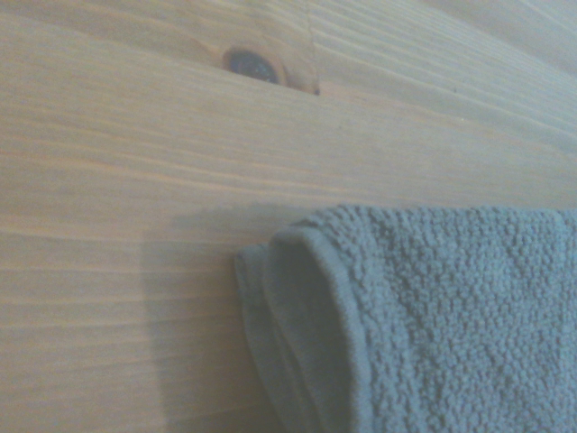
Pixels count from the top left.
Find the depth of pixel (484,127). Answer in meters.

Roughly 0.241 m.

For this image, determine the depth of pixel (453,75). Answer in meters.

Roughly 0.237 m.

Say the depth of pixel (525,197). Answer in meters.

Roughly 0.246 m.

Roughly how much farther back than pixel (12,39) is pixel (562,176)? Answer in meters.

Roughly 0.154 m.

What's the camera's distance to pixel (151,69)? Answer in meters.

Roughly 0.141 m.

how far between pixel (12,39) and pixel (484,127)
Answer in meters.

Roughly 0.190 m.

